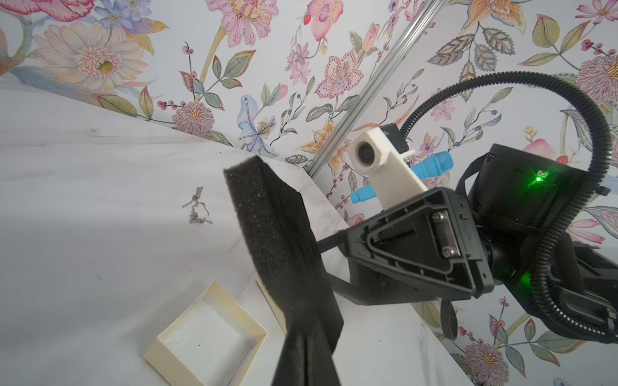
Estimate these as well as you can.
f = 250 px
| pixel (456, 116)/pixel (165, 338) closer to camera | pixel (165, 338) |
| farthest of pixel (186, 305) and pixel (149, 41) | pixel (149, 41) |
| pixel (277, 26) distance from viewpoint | 55.0 centimeters |
